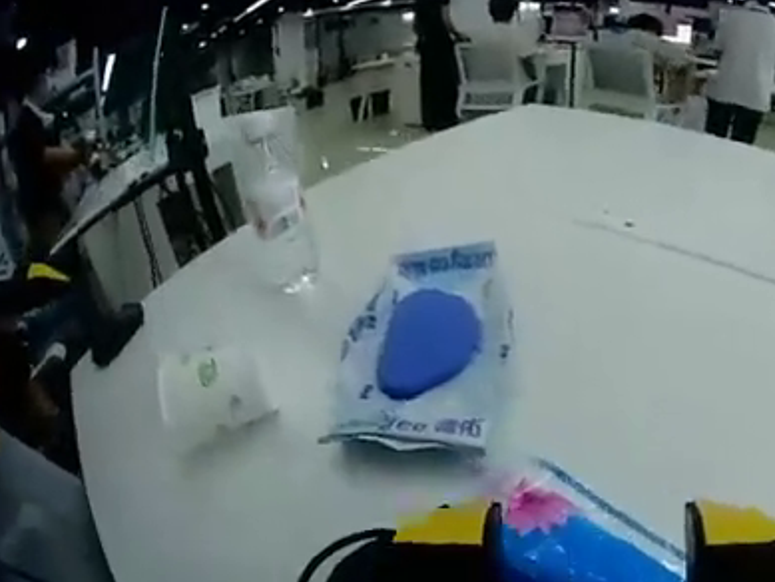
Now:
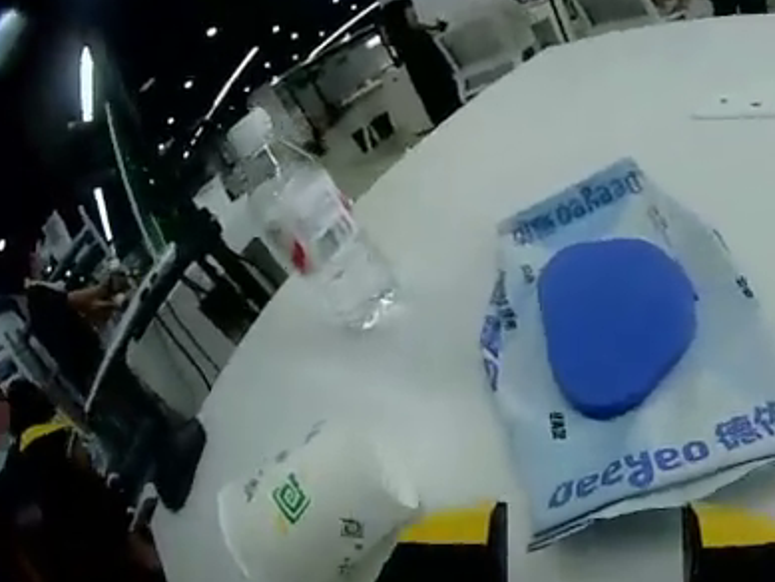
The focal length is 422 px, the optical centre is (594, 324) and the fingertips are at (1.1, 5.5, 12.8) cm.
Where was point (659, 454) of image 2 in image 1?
[401, 421]
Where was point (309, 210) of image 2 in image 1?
[278, 199]
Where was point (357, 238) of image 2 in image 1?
[302, 228]
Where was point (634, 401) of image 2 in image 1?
[410, 393]
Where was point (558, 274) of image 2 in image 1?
[411, 304]
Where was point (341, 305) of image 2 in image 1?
[274, 270]
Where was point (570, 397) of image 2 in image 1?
[380, 379]
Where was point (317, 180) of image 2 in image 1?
[290, 179]
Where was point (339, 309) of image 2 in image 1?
[272, 272]
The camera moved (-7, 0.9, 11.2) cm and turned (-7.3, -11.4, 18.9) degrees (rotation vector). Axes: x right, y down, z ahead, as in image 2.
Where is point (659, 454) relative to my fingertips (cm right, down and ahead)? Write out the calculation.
Same point in image 1: (401, 421)
Lens distortion: too large to triangulate
Depth by eye ≈ 13.9 cm
Right of the camera = (x - centre x) * depth / focal length = (659 - 594) * 13.9 / 422 = 2.1 cm
Down from the camera = (y - centre y) * depth / focal length = (454 - 324) * 13.9 / 422 = 4.3 cm
From the fingertips = (right, down, depth) - fingertips = (2.1, 4.3, 13.9) - (1.1, 5.5, 12.8) = (1.0, -1.2, 1.1) cm
Would closing now pinch that exact spot? maybe
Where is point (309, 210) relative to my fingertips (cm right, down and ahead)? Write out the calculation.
Same point in image 1: (278, 199)
Lens distortion: too large to triangulate
Depth by eye ≈ 21.5 cm
Right of the camera ≈ -17.9 cm
Down from the camera ≈ -7.2 cm
From the fingertips = (right, down, depth) - fingertips = (-17.9, -7.2, 21.5) - (1.1, 5.5, 12.8) = (-19.0, -12.7, 8.7) cm
Would closing now pinch that exact spot? no
